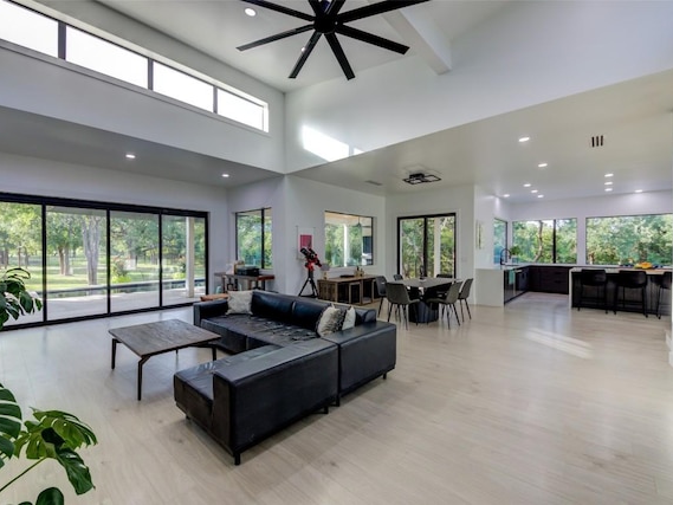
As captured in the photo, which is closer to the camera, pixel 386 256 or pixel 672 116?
pixel 672 116

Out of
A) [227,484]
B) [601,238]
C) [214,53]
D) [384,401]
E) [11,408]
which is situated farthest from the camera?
[601,238]

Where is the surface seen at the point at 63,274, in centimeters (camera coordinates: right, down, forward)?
(-527, 43, 592)

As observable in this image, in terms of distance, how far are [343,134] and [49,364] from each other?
18.0 ft

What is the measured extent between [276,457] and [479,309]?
21.4 feet

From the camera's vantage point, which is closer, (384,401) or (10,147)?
(384,401)

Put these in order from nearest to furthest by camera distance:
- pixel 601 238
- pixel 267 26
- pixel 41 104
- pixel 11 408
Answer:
pixel 11 408, pixel 41 104, pixel 267 26, pixel 601 238

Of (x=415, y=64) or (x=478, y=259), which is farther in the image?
(x=478, y=259)

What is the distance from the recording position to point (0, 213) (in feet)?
17.3

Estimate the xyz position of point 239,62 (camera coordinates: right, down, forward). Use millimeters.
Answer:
(-1785, -3472, 5781)

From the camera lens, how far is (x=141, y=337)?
338 cm

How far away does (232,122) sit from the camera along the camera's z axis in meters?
6.05

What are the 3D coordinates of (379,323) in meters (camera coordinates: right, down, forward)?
(0.45, 0.78, 3.55)

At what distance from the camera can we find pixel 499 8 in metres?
4.08

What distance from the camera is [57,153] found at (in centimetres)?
532

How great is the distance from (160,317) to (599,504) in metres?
6.75

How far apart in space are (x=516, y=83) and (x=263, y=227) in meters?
5.74

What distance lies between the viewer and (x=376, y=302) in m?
8.60

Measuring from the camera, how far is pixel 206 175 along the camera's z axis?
7.15 metres

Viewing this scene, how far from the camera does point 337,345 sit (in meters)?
2.84

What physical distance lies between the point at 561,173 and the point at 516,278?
10.8 ft

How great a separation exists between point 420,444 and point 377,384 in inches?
39.4

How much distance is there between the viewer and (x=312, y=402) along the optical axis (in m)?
2.60
